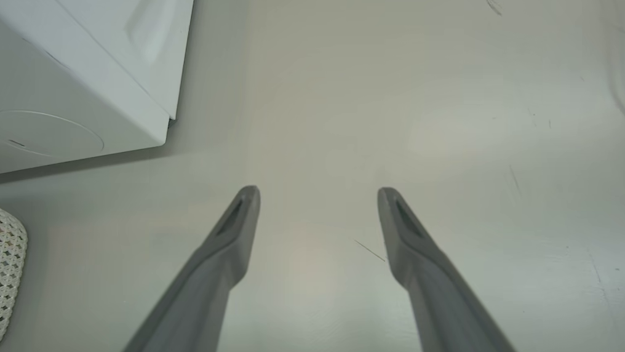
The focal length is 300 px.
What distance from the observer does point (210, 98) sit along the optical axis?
17.75 inches

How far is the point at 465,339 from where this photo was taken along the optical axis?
60 millimetres

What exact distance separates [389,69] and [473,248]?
0.841 feet

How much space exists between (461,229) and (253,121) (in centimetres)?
29.0

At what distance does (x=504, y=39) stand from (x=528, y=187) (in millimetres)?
222

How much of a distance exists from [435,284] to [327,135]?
328 mm

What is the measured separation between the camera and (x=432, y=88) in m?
0.401

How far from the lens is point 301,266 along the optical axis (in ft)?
1.056

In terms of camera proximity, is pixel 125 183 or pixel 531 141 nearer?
pixel 531 141

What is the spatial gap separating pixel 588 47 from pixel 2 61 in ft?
2.097

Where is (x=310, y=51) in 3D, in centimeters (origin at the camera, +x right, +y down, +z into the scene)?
(-0.6, -18.8, 46.4)

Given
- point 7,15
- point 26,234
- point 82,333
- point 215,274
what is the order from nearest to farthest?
point 215,274 → point 7,15 → point 82,333 → point 26,234

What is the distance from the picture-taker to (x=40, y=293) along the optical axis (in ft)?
1.143

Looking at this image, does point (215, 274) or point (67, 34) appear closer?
point (215, 274)

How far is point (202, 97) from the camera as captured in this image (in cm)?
45.4

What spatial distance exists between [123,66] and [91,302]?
0.272 meters

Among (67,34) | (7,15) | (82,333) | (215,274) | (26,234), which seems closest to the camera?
(215,274)

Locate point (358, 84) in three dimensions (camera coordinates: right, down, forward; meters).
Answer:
(0.061, -0.126, 0.422)

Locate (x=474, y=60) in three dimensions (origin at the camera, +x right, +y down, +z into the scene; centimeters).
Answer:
(21.3, -15.4, 41.2)

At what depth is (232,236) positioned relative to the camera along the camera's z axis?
0.282ft

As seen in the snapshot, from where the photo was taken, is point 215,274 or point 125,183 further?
point 125,183

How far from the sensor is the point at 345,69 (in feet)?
1.433

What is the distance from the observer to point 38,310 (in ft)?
1.113
